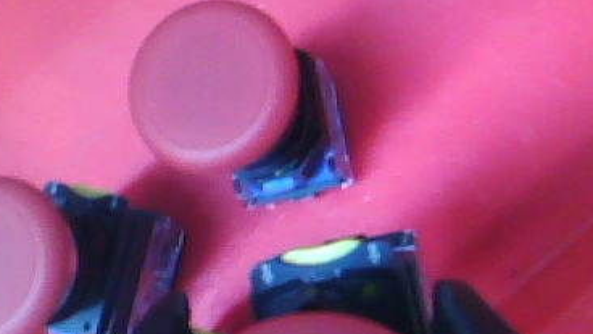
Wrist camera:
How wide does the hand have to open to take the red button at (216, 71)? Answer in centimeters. Somewhere near 3.8cm.
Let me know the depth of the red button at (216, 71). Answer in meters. 0.170m from the camera.
